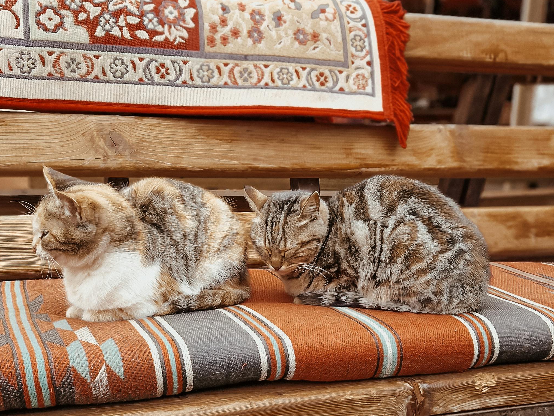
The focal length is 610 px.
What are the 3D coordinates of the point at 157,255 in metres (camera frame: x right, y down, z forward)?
(-0.29, 0.12, 1.46)

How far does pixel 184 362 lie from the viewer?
3.84 feet

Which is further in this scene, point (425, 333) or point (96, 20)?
point (96, 20)

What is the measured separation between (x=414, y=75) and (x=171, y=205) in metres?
4.25

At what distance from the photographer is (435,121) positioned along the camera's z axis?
531 centimetres

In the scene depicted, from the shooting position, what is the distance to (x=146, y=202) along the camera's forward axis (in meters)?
1.55

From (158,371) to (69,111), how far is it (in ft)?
3.27

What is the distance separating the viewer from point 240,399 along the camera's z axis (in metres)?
1.20

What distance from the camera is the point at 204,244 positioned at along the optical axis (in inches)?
62.1

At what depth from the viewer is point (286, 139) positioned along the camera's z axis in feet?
6.82

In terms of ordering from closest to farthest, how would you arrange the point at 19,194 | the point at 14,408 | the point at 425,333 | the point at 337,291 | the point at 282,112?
1. the point at 14,408
2. the point at 425,333
3. the point at 337,291
4. the point at 282,112
5. the point at 19,194

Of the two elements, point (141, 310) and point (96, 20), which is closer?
point (141, 310)

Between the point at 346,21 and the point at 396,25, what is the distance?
0.19 m

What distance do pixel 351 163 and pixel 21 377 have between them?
1368 mm

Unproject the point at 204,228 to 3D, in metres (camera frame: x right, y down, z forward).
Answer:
(-0.19, 0.06, 1.60)

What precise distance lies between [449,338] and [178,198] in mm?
756

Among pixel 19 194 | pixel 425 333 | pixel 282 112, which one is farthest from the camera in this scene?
pixel 19 194

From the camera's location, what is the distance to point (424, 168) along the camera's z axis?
7.28 feet

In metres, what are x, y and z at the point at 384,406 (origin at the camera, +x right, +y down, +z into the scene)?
(0.23, 0.42, 1.28)

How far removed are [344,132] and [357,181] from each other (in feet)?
0.69

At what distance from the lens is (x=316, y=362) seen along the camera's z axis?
1252mm

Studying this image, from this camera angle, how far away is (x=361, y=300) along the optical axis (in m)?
1.58

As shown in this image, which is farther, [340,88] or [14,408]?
[340,88]
